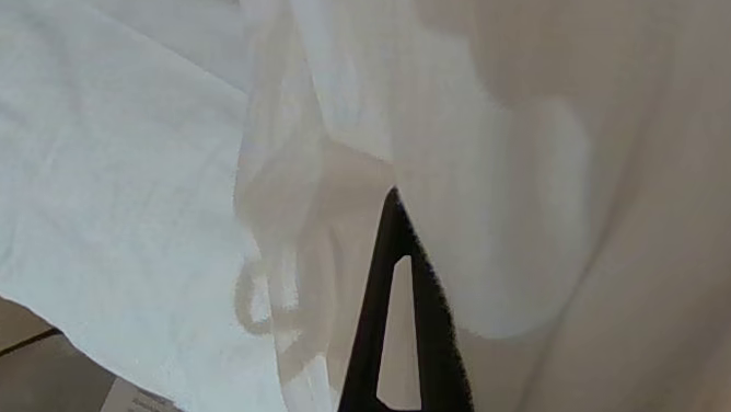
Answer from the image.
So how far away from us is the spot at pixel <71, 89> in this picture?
290mm from the camera.

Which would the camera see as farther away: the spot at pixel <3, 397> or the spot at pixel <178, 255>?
The spot at pixel <3, 397> lies farther out.

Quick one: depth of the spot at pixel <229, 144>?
I'd say 274mm.

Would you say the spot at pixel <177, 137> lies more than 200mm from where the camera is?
yes

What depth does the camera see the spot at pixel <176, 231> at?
276mm.

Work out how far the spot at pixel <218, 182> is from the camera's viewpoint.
I'd estimate 273mm.

